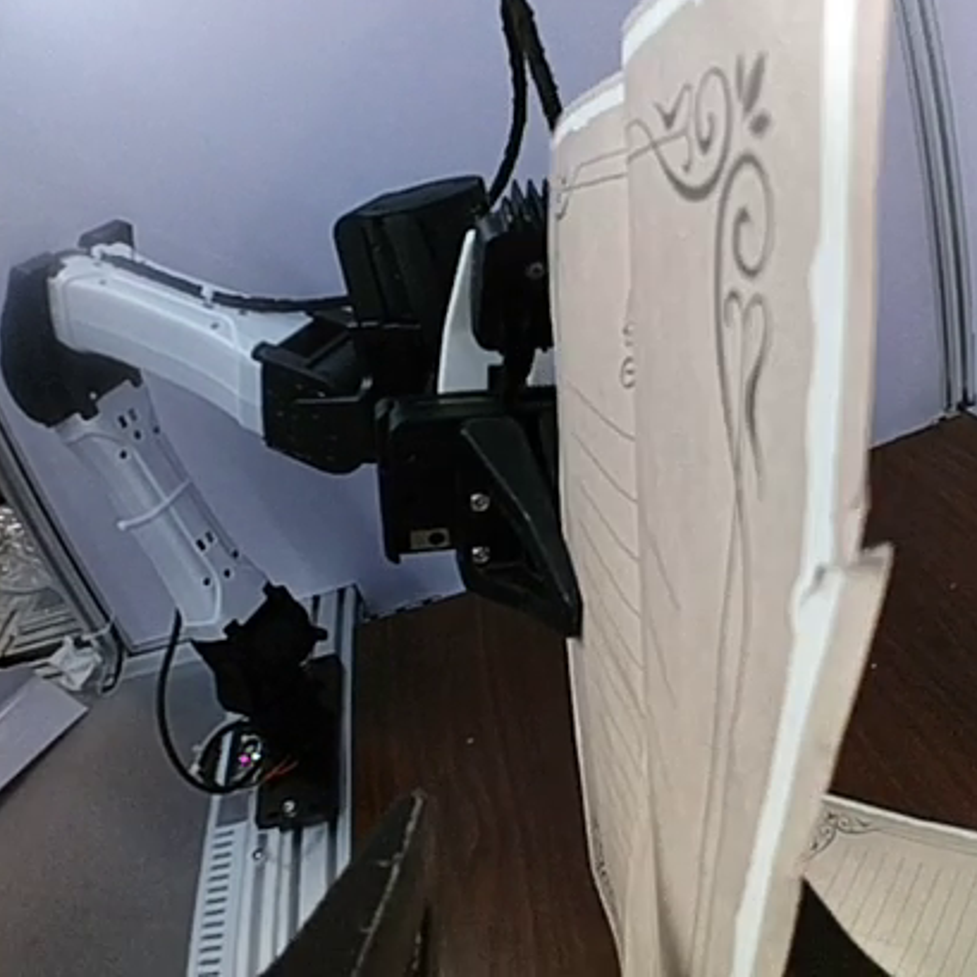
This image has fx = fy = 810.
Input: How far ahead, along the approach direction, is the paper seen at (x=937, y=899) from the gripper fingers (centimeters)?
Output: 16.3
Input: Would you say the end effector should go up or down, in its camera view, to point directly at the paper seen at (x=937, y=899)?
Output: down
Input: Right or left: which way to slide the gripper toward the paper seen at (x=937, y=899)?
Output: right
